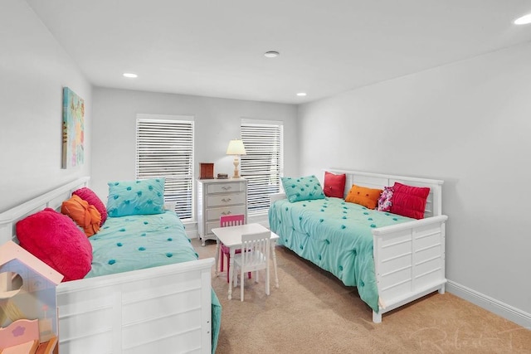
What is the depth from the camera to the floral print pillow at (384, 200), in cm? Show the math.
Edges: (387, 186), (383, 211)
Real size parallel to the image plane ≈ 31.9 cm
Apparent size = sqrt((387 - 383)^2 + (211 - 186)^2) = 25 px
Focal length ≈ 280 px
Distance from the camera = focal length * real size / apparent size = 280 * 31.9 / 25 = 357.3 cm
